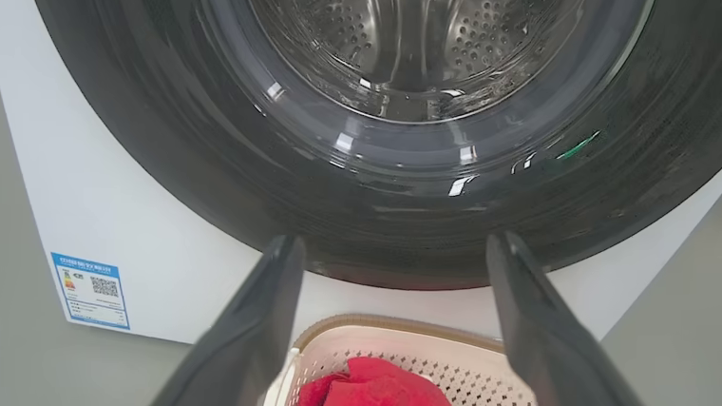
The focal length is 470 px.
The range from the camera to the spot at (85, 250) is 45.5 centimeters.
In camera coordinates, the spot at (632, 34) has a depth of 30.8 centimeters.
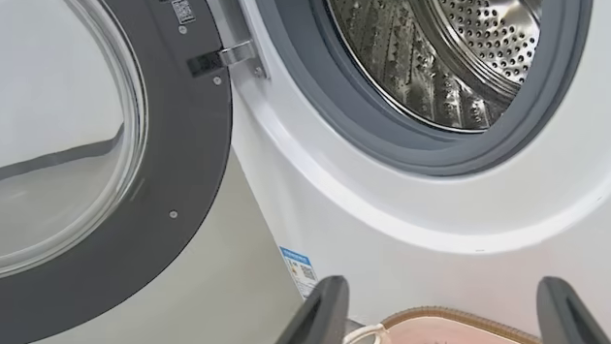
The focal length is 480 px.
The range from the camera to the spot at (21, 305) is 51.8 centimeters.
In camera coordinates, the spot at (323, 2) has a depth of 55.5 centimeters.
